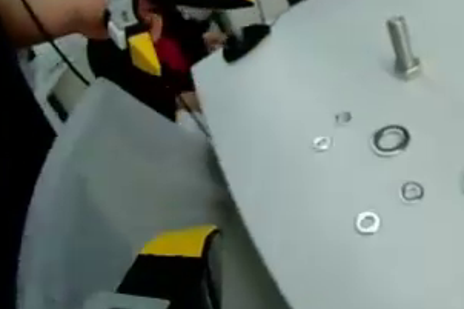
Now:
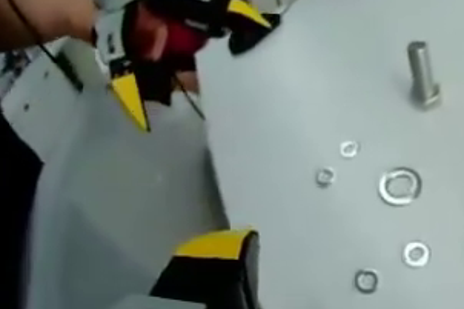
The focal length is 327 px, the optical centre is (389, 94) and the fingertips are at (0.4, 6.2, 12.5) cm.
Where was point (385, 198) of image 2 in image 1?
[377, 152]
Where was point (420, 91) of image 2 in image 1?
[401, 63]
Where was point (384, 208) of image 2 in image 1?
[377, 160]
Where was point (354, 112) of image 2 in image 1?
[343, 89]
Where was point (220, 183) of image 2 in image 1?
[222, 167]
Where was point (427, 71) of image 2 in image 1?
[407, 43]
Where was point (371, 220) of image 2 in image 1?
[365, 172]
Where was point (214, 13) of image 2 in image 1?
out of view
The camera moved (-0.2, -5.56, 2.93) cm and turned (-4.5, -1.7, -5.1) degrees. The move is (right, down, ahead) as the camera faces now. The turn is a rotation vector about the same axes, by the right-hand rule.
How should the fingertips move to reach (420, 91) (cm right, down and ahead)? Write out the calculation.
In image 1: (401, 63)
Lens distortion: small
With the camera's turn undone = (401, 63) rotated by (4.5, 1.7, 5.1) degrees = (415, 38)
Disparity in y = 38 − 91 = -53 px
Pixels from centre = 38 − 94 = -56 px
Depth = (focal length × move down − pixels from centre × move ahead) ÷ disparity = (327 × (-5.56) − (-56) × 2.93) ÷ (-53) = (-1818.12 − (-164.08)) ÷ (-53) = -1654.04 ÷ (-53) = 31.2 cm
Right of the camera = (x − centre x) × depth ÷ focal length = (420 − 389) × 31.2 ÷ 327 = 3.0 cm
Down from the camera = (y − centre y) × depth ÷ focal length = (91 − 94) × 31.2 ÷ 327 = -0.3 cm
From the fingertips = (right, down, depth) − fingertips = (3.0, -0.3, 31.2) − (0.4, 6.2, 12.5) = (2.6, -6.5, 18.7) cm
Is that point where the fingertips would close? no
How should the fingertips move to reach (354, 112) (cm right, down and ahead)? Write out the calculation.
In image 1: (343, 89)
Lens distortion: small
With the camera's turn undone = (343, 89) rotated by (4.5, 1.7, 5.1) degrees = (354, 60)
Disparity in y = 60 − 112 = -52 px
Pixels from centre = 60 − 94 = -34 px
Depth = (focal length × move down − pixels from centre × move ahead) ÷ disparity = (327 × (-5.56) − (-34) × 2.93) ÷ (-52) = (-1818.12 − (-99.62)) ÷ (-52) = -1718.5 ÷ (-52) = 33.0 cm
Right of the camera = (x − centre x) × depth ÷ focal length = (354 − 389) × 33.0 ÷ 327 = -3.5 cm
Down from the camera = (y − centre y) × depth ÷ focal length = (112 − 94) × 33.0 ÷ 327 = 1.8 cm
From the fingertips = (right, down, depth) − fingertips = (-3.5, 1.8, 33.0) − (0.4, 6.2, 12.5) = (-3.9, -4.4, 20.5) cm
Is that point where the fingertips would close? no
